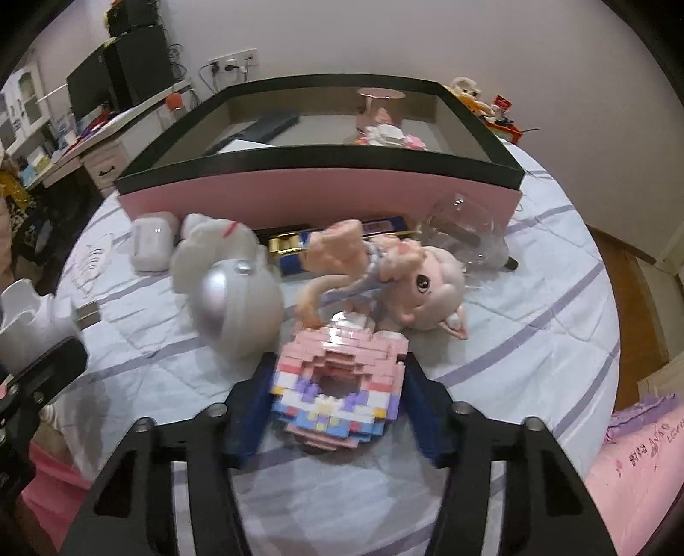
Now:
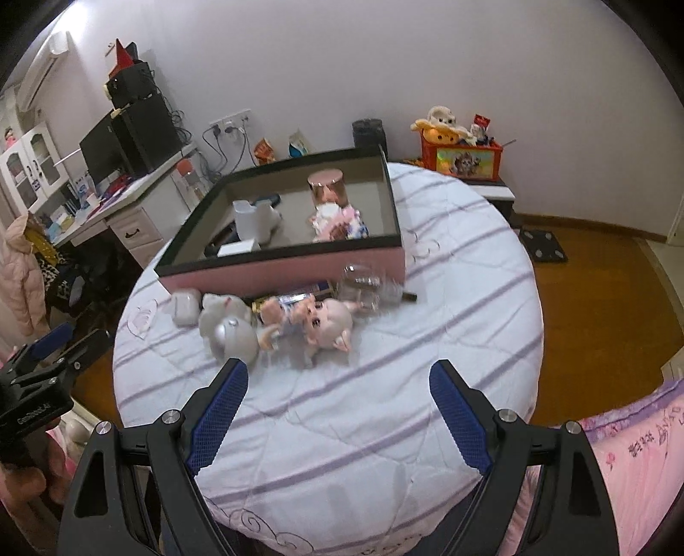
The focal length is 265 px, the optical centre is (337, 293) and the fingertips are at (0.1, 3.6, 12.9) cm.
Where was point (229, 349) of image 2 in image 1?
[235, 320]
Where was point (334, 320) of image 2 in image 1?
[452, 283]
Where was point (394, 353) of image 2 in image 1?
[507, 343]
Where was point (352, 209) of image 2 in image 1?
[417, 139]
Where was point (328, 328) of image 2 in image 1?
[444, 295]
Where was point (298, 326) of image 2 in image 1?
[389, 286]
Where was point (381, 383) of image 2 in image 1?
[497, 389]
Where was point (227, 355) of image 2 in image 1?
[228, 331]
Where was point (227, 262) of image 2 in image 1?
[238, 167]
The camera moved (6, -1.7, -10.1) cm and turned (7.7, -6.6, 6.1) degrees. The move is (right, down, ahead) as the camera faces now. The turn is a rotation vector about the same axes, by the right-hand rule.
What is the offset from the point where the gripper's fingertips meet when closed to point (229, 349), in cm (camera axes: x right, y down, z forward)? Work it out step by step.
Same point in image 1: (235, 320)
Lens distortion: too large to triangulate
Estimated depth: about 19.7 cm
Right of the camera: about -8.6 cm
Down from the camera: about 4.5 cm
From the fingertips = (right, down, depth) - fingertips = (-8.6, 4.5, 19.7) - (0.1, 3.6, 12.9) = (-8.7, 0.9, 6.8) cm
Would the fingertips close on that exact spot? no
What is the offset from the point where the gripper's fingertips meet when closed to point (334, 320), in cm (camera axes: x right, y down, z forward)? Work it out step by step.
Same point in image 1: (452, 283)
Lens distortion: small
Corrected for the turn = (452, 283) rotated by (-7.7, 6.6, -6.1) degrees = (491, 304)
Disparity in x = 491 - 334 = 157 px
Pixels from centre = 491 - 337 = 154 px
Depth = (focal length * move right - pixels from centre * move ahead) / disparity = (265 * 6 - 154 * (-10.1)) / 157 = (1590 - (-1555.4)) / 157 = 3145.4 / 157 = 20.0 cm
Right of the camera = (x - centre x) * depth / focal length = (334 - 337) * 20.0 / 265 = -0.2 cm
Down from the camera = (y - centre y) * depth / focal length = (320 - 293) * 20.0 / 265 = 2.0 cm
From the fingertips = (right, down, depth) - fingertips = (-0.2, 2.0, 20.0) - (0.1, 3.6, 12.9) = (-0.3, -1.6, 7.1) cm
Would the fingertips close on that exact spot? no
